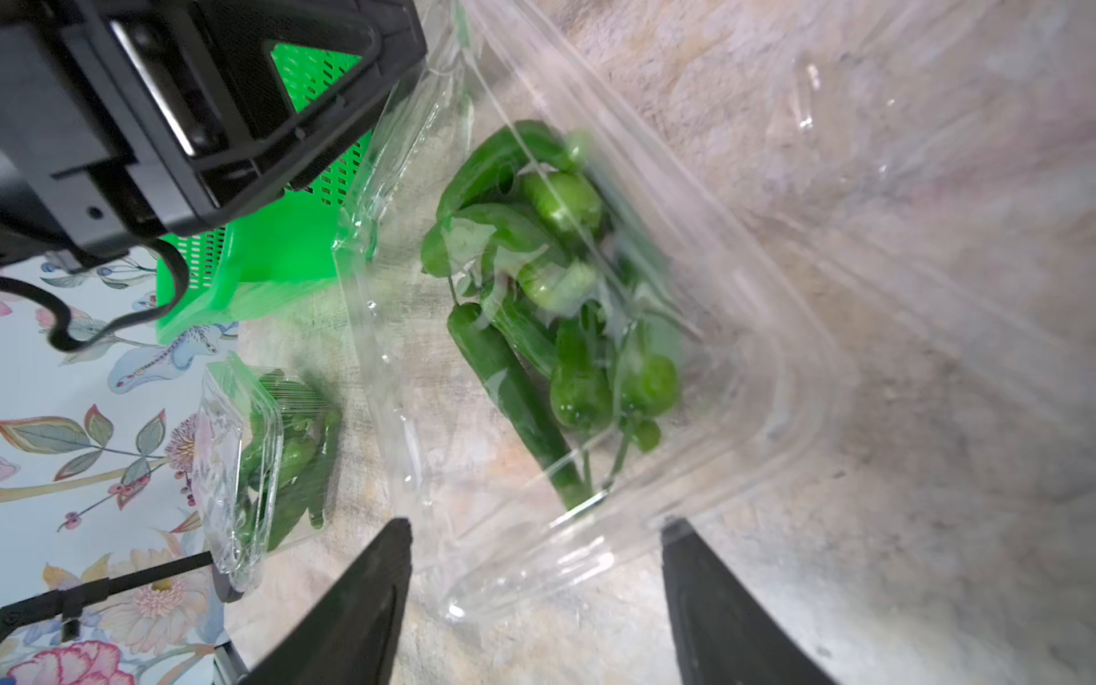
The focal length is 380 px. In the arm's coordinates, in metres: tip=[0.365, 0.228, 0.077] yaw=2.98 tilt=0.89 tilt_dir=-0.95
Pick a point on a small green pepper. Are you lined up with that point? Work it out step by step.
Small green pepper: pixel (496, 174)
Where the gripper would land, going straight down: (654, 489)
Offset right in the image: about -0.041 m
Offset up in the image: about 0.113 m
Image right, in the arm's axes = (cos(yaw), sin(yaw)) = (cos(2.98), sin(2.98)) = (-0.987, 0.161)
Image up, in the arm's axes = (-sin(yaw), cos(yaw)) = (-0.161, -0.987)
Move = offset right * image right + offset up * image up = -0.041 * (-0.987, 0.161) + 0.113 * (-0.161, -0.987) = (0.022, -0.118) m
Target = tip + move = (0.365, 0.228) + (0.022, -0.118) = (0.387, 0.110) m
Length of the move = sqrt(0.022^2 + (-0.118)^2) = 0.120 m
Lined up (within 0.02 m)? 0.120 >= 0.02, so no
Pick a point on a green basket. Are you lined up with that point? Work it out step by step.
Green basket: pixel (257, 262)
Where the gripper would land, going straight down: (654, 489)
Offset right in the image: about -0.240 m
Offset up in the image: about 0.109 m
Image right, in the arm's axes = (cos(yaw), sin(yaw)) = (cos(2.98), sin(2.98)) = (-0.987, 0.161)
Image up, in the arm's axes = (-sin(yaw), cos(yaw)) = (-0.161, -0.987)
Move = offset right * image right + offset up * image up = -0.240 * (-0.987, 0.161) + 0.109 * (-0.161, -0.987) = (0.219, -0.146) m
Target = tip + move = (0.365, 0.228) + (0.219, -0.146) = (0.584, 0.082) m
Length of the move = sqrt(0.219^2 + (-0.146)^2) = 0.263 m
Lined up (within 0.02 m)? 0.263 >= 0.02, so no
